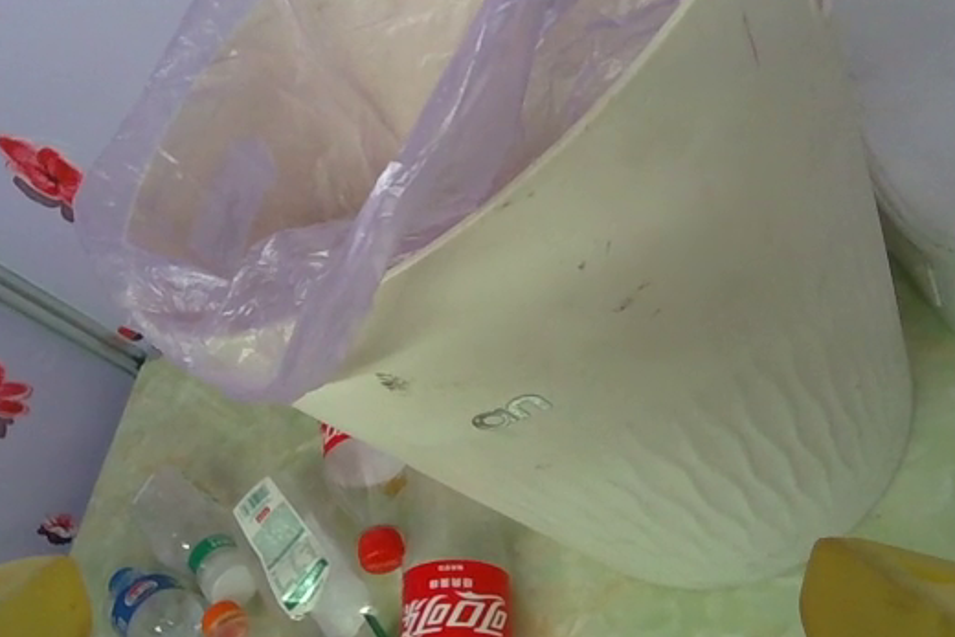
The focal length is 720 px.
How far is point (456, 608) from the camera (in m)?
0.38
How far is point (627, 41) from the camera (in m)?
0.14
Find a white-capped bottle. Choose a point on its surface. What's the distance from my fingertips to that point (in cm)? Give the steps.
Where the fingertips would meet: at (442, 584), depth ~ 9.3 cm
White-capped bottle: at (190, 531), depth ~ 58.2 cm
Forward = object depth - fingertip depth = 58.2 - 9.3 = 48.9 cm
Right of the fingertips ~ -19.7 cm
Down from the fingertips ~ 14.9 cm
Total distance = sqrt(forward**2 + right**2 + down**2) = sqrt(48.9**2 + (-19.7)**2 + 14.9**2) = 54.8 cm
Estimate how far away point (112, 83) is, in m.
0.62
